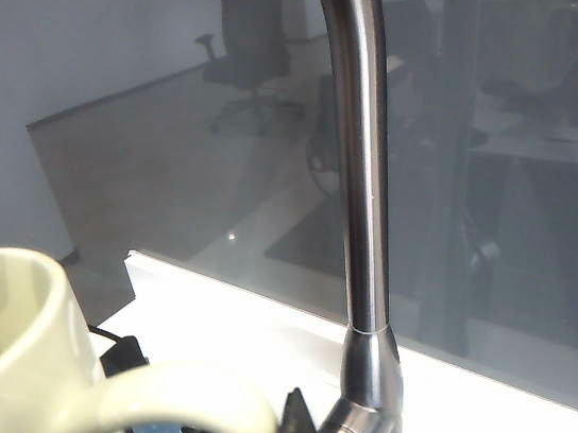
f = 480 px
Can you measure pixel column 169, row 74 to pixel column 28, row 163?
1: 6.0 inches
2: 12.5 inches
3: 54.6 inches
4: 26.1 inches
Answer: 2
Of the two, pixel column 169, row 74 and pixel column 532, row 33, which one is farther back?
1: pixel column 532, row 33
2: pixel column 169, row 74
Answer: 2
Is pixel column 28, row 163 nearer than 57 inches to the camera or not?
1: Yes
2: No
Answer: 1
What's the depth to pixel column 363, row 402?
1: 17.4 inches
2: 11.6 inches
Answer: 2
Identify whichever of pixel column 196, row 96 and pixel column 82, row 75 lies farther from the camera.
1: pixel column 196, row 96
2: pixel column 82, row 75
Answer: 2
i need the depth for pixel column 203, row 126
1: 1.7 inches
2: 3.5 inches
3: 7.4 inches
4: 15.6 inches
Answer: 4
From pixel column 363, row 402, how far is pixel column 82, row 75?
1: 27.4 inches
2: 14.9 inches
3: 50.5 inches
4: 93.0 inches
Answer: 2
